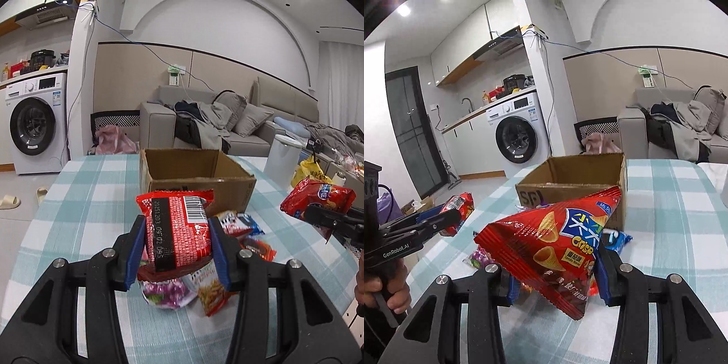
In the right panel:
Q: Could you estimate how far the box @ <572, 179> is from the camera (inches)? Answer in JSON.
A: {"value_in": 16.9}
Q: How far does the camera sit from the spot at pixel <448, 131> (inches)? Answer in JSON.
A: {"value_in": 86.4}
Q: Range to the red triangular crisp bag @ <558, 241> (inches)? Answer in JSON.
A: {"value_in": 3.0}
